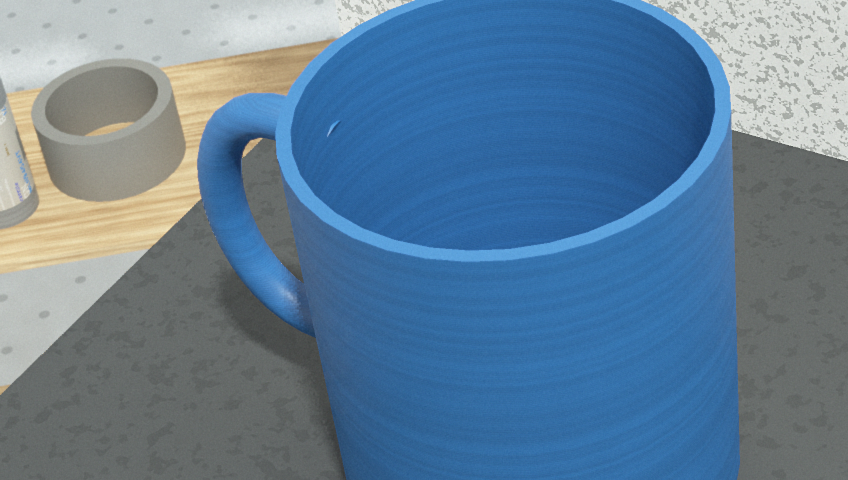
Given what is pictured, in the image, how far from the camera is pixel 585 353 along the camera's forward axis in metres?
0.372

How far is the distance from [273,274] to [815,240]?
138mm

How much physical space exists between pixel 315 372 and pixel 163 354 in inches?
1.58

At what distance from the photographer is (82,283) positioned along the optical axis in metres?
1.693

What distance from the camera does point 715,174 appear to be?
37.2cm

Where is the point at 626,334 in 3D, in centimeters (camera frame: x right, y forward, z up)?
(3.8, 37.3, -1.8)

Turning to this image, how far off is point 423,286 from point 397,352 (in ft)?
0.070

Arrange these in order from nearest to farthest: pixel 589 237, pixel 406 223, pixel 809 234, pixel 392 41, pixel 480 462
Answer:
pixel 589 237 < pixel 480 462 < pixel 392 41 < pixel 406 223 < pixel 809 234

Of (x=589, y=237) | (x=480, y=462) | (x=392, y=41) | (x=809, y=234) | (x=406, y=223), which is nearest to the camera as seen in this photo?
(x=589, y=237)

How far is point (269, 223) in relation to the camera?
0.527 metres

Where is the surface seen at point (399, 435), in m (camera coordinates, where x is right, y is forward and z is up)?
(-0.005, 0.396, -0.039)

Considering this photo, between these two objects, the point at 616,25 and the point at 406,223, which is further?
the point at 406,223

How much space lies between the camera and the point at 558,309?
36.3cm

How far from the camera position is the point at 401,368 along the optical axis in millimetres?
381

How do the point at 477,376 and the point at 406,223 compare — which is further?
the point at 406,223

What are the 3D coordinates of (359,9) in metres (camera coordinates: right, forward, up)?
(-0.019, 0.585, 0.068)

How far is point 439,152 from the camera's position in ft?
1.454

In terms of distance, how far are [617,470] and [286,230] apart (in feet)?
0.515

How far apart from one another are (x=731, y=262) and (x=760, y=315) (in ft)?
0.274

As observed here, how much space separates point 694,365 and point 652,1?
0.155 metres

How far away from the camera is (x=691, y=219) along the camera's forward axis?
0.368 m

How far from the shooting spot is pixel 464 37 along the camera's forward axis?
426 millimetres

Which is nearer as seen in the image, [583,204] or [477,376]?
[477,376]
